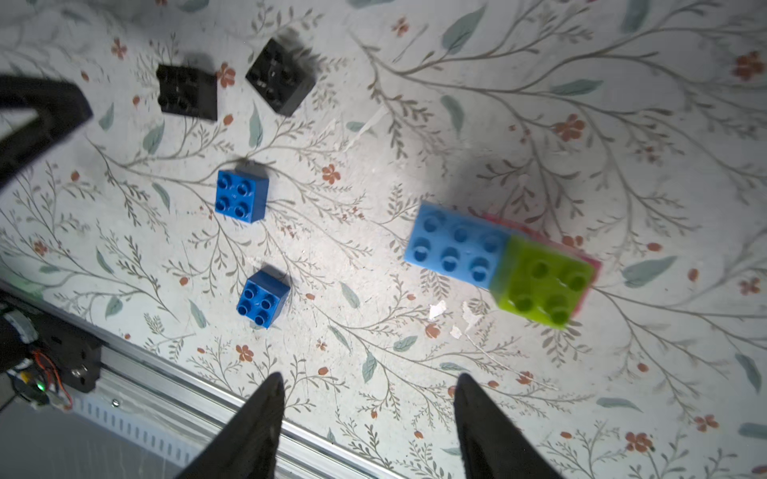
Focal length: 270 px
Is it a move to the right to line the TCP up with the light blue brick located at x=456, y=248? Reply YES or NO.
YES
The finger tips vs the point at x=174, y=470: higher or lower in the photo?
higher
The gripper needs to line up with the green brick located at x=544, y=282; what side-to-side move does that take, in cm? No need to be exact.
8 cm right
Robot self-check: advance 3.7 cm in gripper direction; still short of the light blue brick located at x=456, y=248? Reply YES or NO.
YES
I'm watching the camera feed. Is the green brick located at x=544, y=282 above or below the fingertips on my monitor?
above
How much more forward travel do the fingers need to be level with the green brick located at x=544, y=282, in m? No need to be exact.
0.04 m
